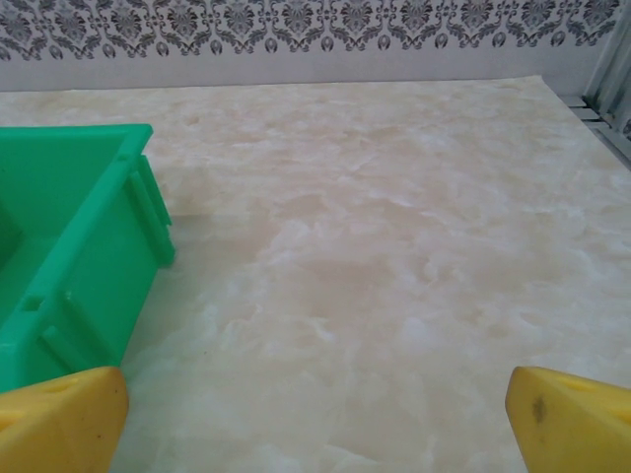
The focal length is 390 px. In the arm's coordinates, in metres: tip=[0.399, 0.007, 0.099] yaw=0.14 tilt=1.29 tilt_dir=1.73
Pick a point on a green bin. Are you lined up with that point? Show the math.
Green bin: at (69, 236)
Where the gripper would land if lowered vertically: below the picture
Offset right in the picture ≈ -0.098 m
Offset up in the picture ≈ 0.068 m
Picture right, in the arm's axes = (cos(yaw), sin(yaw)) = (cos(0.14), sin(0.14)) = (0.990, 0.140)
Picture up, in the arm's axes = (-sin(yaw), cos(yaw)) = (-0.140, 0.990)
Move = offset right × picture right + offset up × picture up = -0.098 × (0.990, 0.140) + 0.068 × (-0.140, 0.990) = (-0.107, 0.054) m
Goal = tip + move = (0.399, 0.007) + (-0.107, 0.054) = (0.292, 0.061) m
Length of the move = √((-0.107)² + 0.054²) = 0.120 m
Lined up (within 0.02 m)? 0.120 ≥ 0.02, so no
